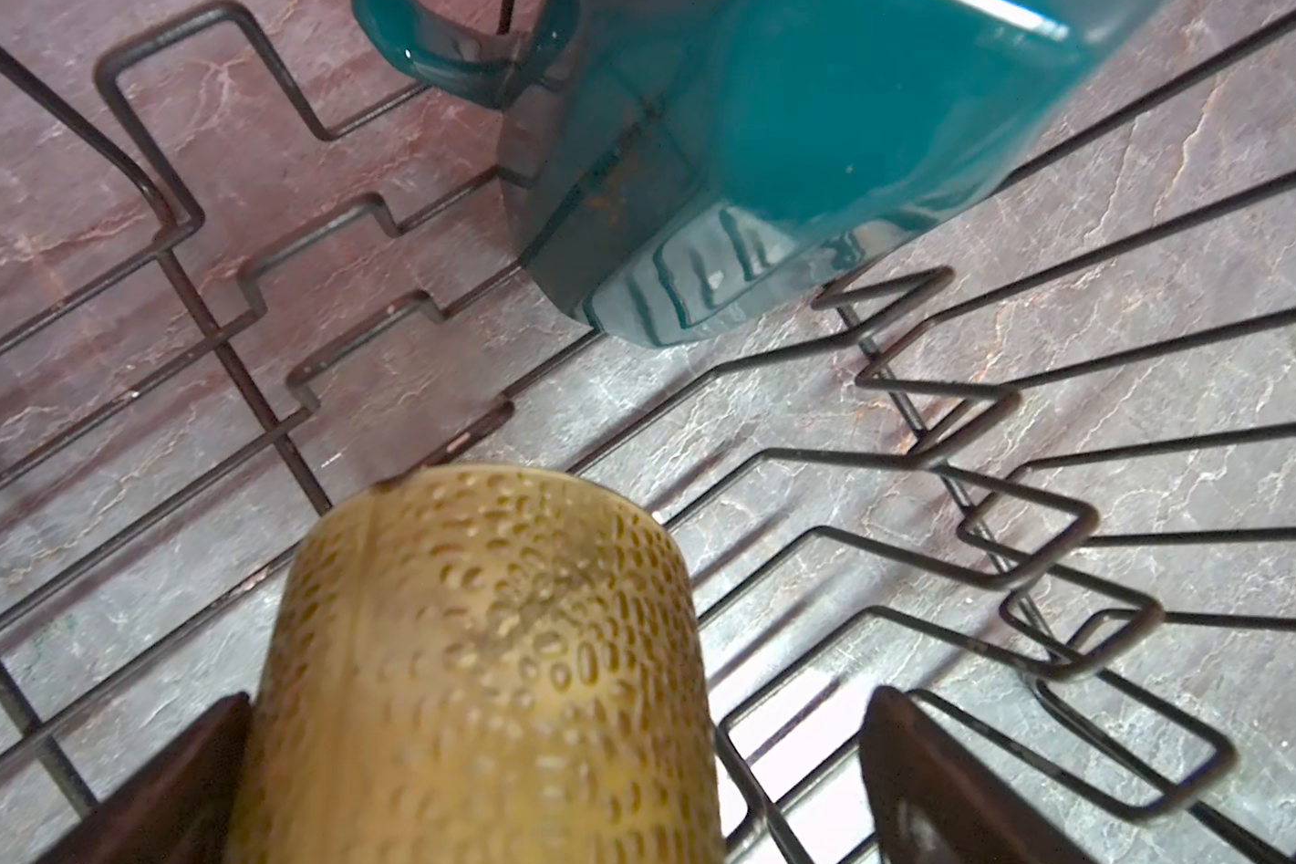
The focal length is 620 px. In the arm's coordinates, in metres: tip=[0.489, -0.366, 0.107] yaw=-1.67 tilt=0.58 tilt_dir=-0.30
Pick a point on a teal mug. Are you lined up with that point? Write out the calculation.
Teal mug: pixel (829, 11)
Spot straight below the gripper: (552, 731)
Error right in the image ≈ 0.022 m
Error up in the image ≈ 0.082 m
Image right, in the arm's axes = (cos(yaw), sin(yaw)) = (cos(-1.67), sin(-1.67)) = (-0.099, -0.995)
Image up, in the arm's axes = (-sin(yaw), cos(yaw)) = (0.995, -0.099)
Move = error right × image right + error up × image up = 0.022 × (-0.099, -0.995) + 0.082 × (0.995, -0.099) = (0.079, -0.030) m
Goal = tip + move = (0.489, -0.366) + (0.079, -0.030) = (0.568, -0.396) m
Length of the move = √(0.079² + (-0.030)²) = 0.085 m
Lined up (within 0.02 m)? 0.085 ≥ 0.02, so no
